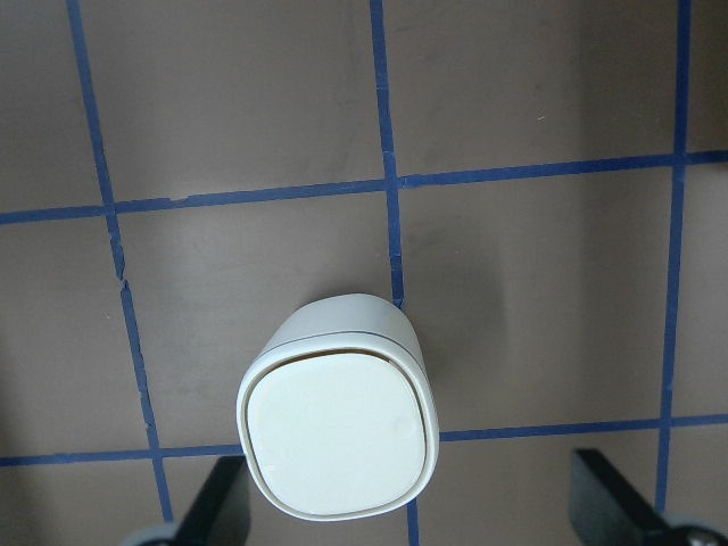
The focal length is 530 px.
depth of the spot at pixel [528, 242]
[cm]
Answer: 44.5 cm
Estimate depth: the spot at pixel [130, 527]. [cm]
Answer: 52.8 cm
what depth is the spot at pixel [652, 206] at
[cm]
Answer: 43.4 cm
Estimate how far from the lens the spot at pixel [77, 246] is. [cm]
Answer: 45.8 cm
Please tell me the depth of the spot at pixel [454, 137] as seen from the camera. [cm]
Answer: 42.6 cm
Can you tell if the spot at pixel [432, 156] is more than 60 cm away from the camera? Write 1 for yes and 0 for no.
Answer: 0
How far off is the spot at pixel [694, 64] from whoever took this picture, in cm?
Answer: 40.7 cm
